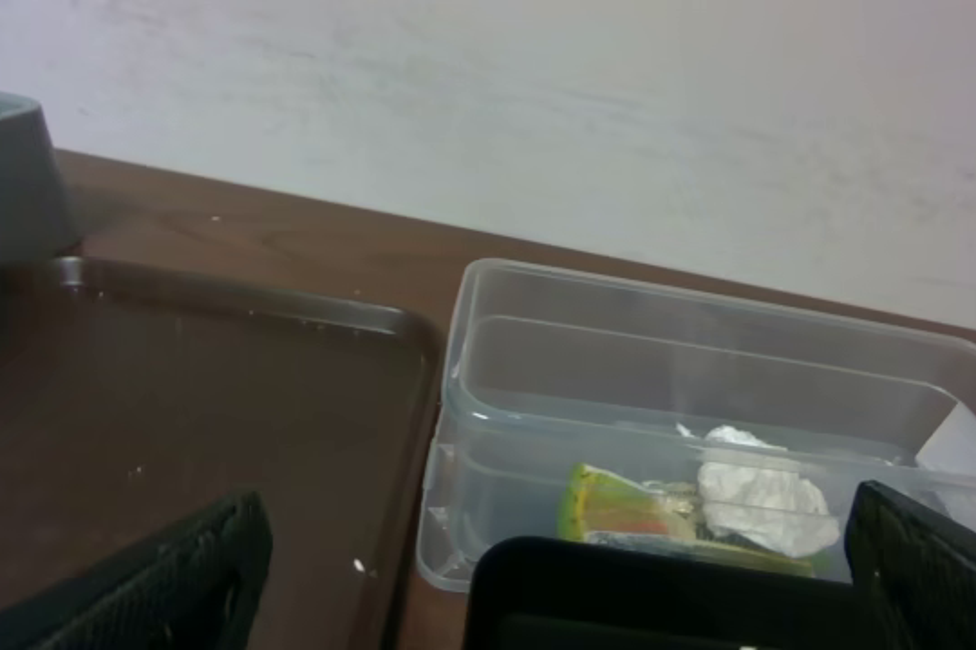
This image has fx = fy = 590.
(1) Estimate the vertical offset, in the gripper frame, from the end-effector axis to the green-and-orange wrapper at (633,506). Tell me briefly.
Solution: Move 13.1 cm down.
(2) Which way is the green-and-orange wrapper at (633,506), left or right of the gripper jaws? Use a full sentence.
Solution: To reach the green-and-orange wrapper at (633,506), the hand has to go right.
